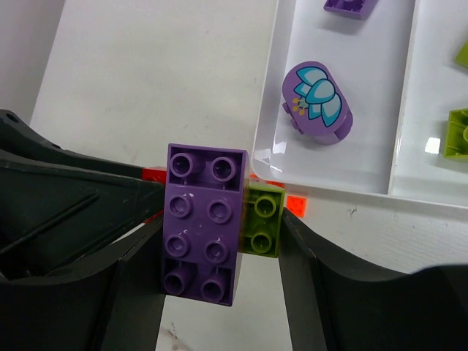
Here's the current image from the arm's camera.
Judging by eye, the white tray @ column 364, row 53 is 23.4 cm from the camera.
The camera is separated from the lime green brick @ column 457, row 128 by 18.4 cm.
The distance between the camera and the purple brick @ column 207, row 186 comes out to 11.1 cm.
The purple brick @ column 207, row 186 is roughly 3.1 cm across.
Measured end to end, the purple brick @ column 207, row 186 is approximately 6.1 cm.
